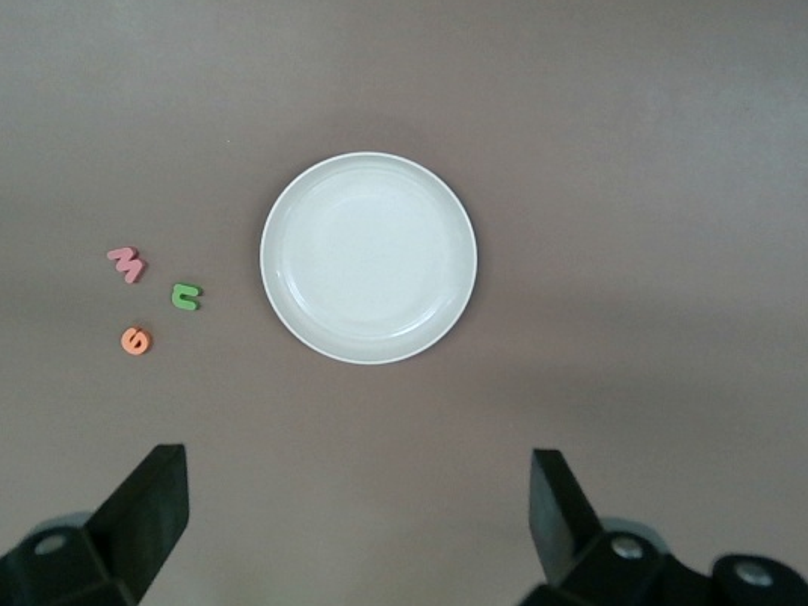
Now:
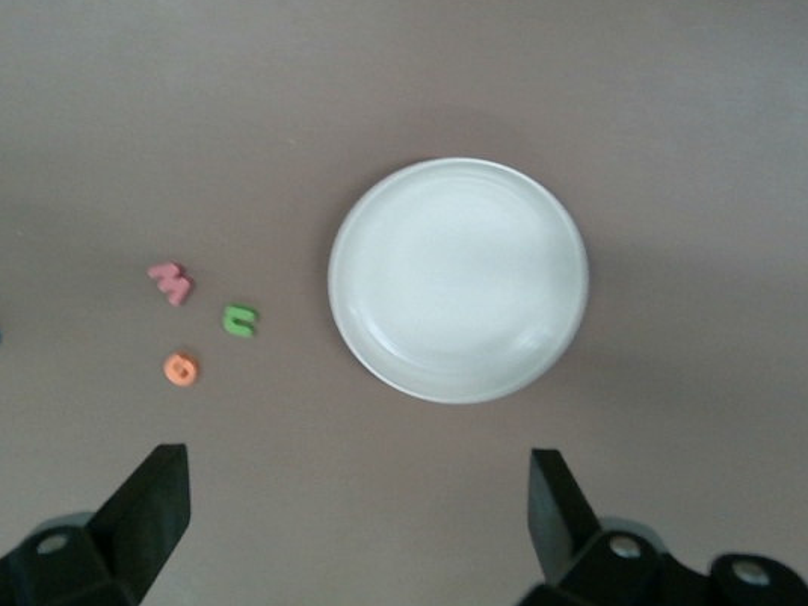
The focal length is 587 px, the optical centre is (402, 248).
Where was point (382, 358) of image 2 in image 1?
[308, 326]
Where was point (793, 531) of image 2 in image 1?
[676, 478]
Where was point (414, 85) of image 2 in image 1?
[329, 93]
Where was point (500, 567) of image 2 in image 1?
[421, 518]
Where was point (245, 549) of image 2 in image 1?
[194, 506]
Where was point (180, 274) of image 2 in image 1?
[134, 256]
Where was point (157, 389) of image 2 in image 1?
[116, 359]
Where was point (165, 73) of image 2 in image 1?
[122, 86]
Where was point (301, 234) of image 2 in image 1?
[238, 220]
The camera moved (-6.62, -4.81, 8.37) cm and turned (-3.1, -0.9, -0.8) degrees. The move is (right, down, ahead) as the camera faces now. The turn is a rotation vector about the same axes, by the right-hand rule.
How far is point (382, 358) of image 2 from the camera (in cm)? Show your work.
Match in image 1: (308, 326)
Lens distortion: small
Without the rotation = (308, 326) rotated by (3.1, 0.9, 0.8) degrees = (317, 292)
Disparity in y = 292 - 358 = -66 px
Pixels from centre = 292 - 248 = 44 px
Depth = (focal length * move down - pixels from centre * move ahead) / disparity = (587 * (-4.81) - 44 * 8.37) / (-66) = (-2823.47 - 368.28) / (-66) = -3191.75 / (-66) = 48.4 cm
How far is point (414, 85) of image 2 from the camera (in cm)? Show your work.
Match in image 1: (329, 93)
Lens distortion: small
Without the rotation = (329, 93) rotated by (3.1, 0.9, 0.8) degrees = (340, 58)
Disparity in x = 340 - 414 = -74 px
Pixels from centre = 340 - 402 = -62 px
Depth = (focal length * move right - pixels from centre * move ahead) / disparity = (587 * (-6.62) - (-62) * 8.37) / (-74) = (-3885.94 - (-518.94)) / (-74) = -3367 / (-74) = 45.5 cm
